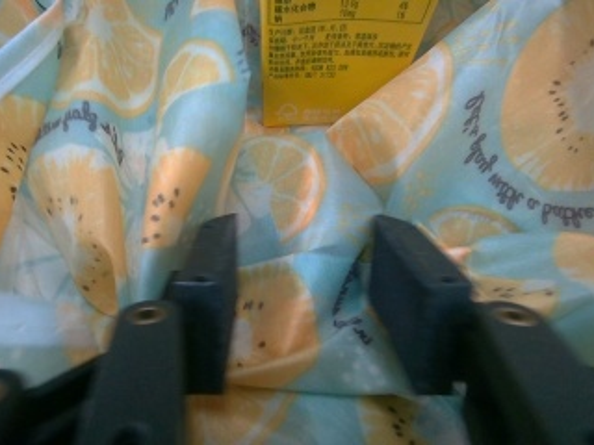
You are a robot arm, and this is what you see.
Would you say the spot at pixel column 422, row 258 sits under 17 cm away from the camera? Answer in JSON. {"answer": true}
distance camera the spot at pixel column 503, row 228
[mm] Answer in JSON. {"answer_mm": 121}
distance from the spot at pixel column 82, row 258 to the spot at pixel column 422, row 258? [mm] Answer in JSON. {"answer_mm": 78}
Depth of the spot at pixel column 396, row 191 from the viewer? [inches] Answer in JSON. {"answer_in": 5.2}
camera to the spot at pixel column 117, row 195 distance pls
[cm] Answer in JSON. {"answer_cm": 10.4}
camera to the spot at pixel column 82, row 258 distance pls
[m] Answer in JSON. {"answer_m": 0.095}
